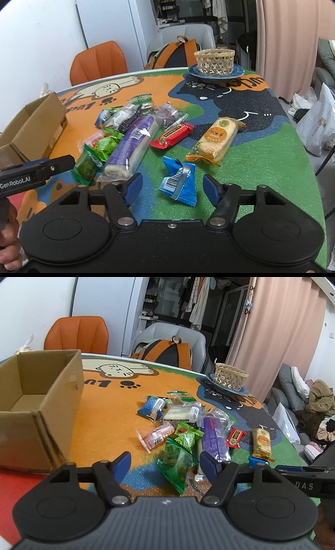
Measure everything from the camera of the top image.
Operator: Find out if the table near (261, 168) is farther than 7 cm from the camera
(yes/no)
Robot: Yes
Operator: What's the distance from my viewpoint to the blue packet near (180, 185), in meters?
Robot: About 0.16 m
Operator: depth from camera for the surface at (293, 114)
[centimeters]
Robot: About 126 cm
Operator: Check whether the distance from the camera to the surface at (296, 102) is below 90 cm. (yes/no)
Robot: No
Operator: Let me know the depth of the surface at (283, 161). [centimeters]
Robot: About 18 cm
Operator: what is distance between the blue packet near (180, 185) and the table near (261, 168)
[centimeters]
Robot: About 11 cm
